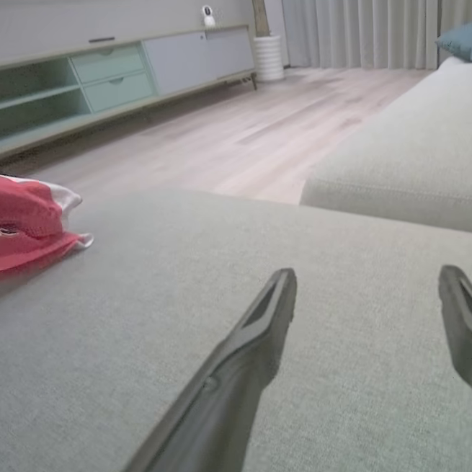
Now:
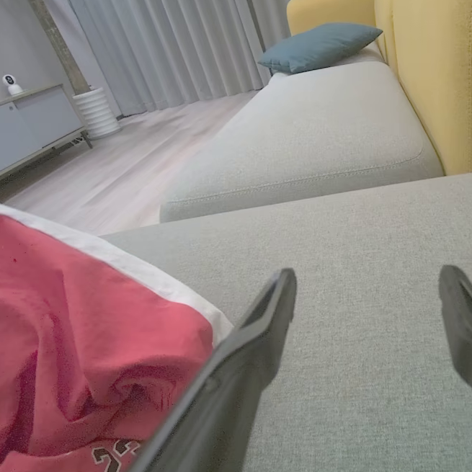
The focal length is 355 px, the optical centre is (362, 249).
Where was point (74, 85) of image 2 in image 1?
[258, 28]
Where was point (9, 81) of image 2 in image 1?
[206, 12]
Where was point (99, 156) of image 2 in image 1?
[259, 99]
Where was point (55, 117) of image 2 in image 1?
[234, 54]
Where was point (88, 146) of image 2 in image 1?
[253, 87]
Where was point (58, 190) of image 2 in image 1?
[218, 121]
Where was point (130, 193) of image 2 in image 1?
[276, 143]
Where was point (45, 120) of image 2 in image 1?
[225, 55]
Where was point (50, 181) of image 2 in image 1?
[215, 111]
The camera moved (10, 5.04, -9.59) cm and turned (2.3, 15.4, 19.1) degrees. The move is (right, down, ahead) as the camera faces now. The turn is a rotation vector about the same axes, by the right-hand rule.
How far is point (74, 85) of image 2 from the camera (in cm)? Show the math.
Match in image 1: (258, 28)
Lens distortion: too large to triangulate
Depth ≈ 284.6 cm
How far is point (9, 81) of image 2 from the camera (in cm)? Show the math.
Match in image 1: (206, 12)
Lens distortion: too large to triangulate
Depth ≈ 241.7 cm
